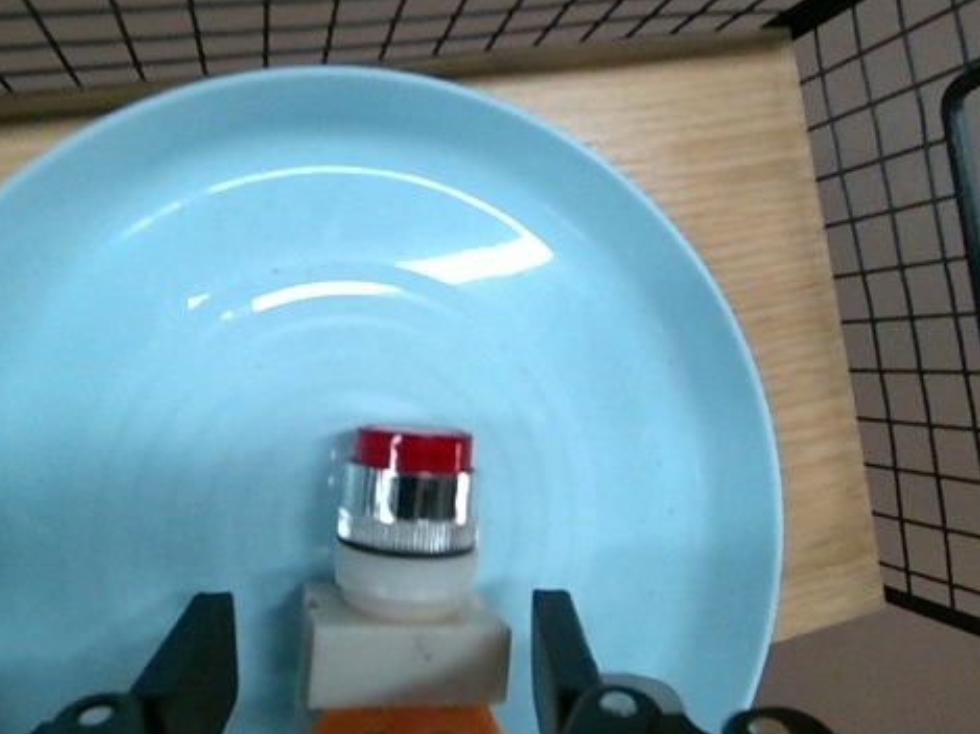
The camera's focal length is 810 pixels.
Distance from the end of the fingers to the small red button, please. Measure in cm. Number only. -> 3.7
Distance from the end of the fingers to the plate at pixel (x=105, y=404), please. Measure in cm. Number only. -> 8.1
